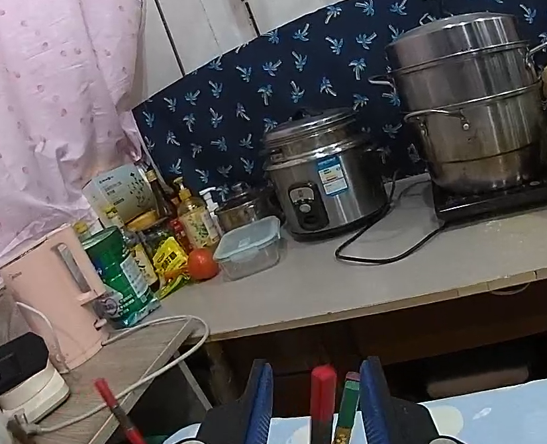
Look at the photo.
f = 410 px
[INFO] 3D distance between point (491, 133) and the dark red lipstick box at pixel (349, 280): No dark red lipstick box in this image
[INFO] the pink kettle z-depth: 0.691 meters
